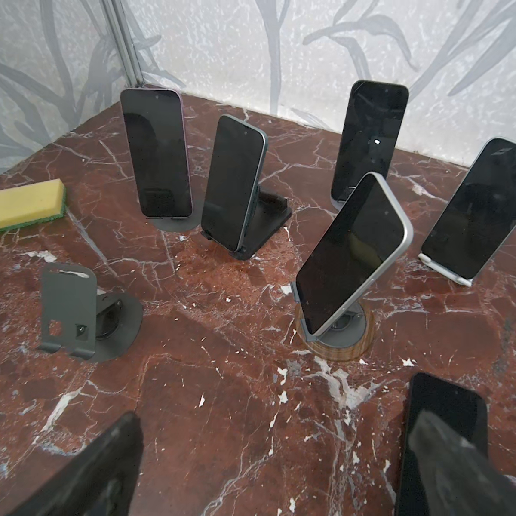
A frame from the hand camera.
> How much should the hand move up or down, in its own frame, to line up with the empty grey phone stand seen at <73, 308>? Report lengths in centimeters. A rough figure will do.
It's 8 centimeters down.
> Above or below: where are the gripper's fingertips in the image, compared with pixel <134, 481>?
The gripper's fingertips appear above pixel <134, 481> in the image.
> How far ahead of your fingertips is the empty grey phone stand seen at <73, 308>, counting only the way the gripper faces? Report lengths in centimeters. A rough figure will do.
About 18 centimeters.
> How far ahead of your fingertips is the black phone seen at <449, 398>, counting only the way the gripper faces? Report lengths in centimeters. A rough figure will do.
About 14 centimeters.
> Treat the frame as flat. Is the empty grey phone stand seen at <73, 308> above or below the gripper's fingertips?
The empty grey phone stand seen at <73, 308> appears above the gripper's fingertips in the frame.
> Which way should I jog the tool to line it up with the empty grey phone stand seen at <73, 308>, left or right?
Confirmed: left.
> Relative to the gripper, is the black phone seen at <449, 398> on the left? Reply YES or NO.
NO.
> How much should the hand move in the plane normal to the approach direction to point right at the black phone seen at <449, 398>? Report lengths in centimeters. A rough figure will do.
It's 18 centimeters right and 16 centimeters down in the gripper's frame.
